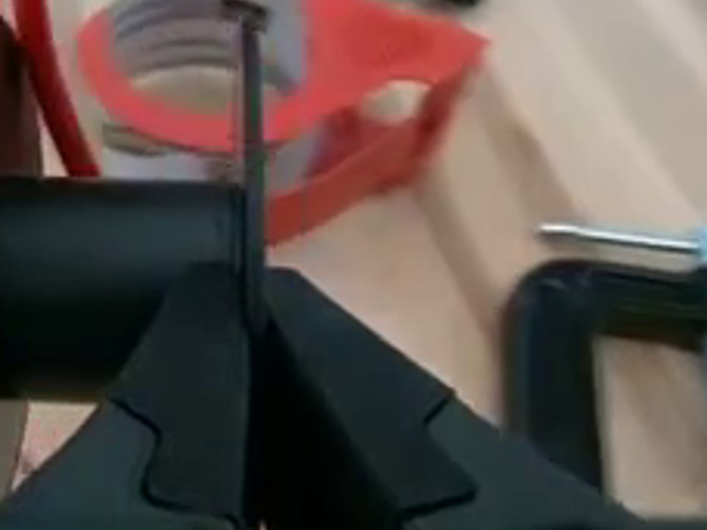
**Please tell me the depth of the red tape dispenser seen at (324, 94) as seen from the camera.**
31.2 centimetres.

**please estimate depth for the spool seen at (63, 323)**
11.9 centimetres.

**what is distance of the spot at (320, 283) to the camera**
34.4 centimetres.

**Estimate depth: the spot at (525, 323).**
34.5 centimetres.

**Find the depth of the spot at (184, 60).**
36.4 centimetres.

